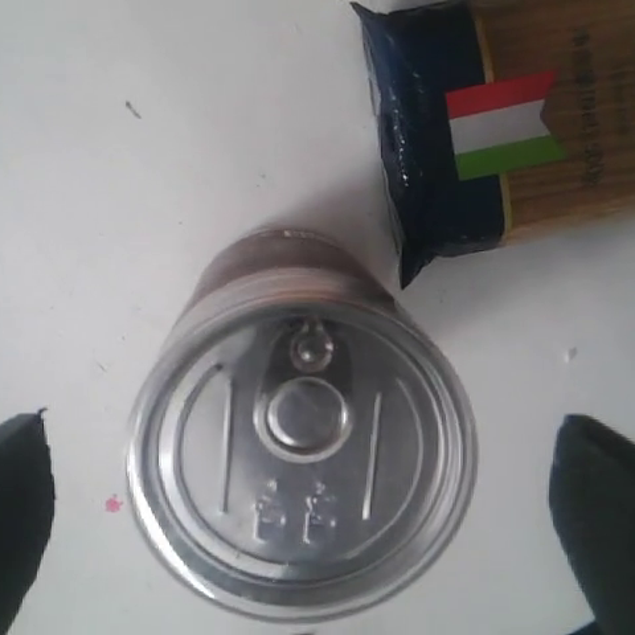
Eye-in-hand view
- depth of the silver tin can at 303,450: 140 millimetres
